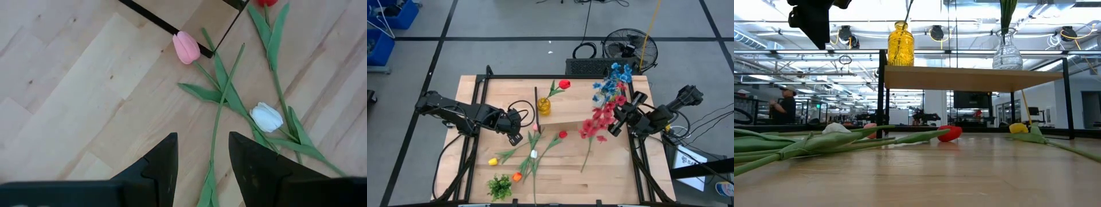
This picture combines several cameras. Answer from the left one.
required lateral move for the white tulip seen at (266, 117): right
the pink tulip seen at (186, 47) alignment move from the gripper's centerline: left 8mm and up 43mm
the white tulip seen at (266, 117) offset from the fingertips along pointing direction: 143mm
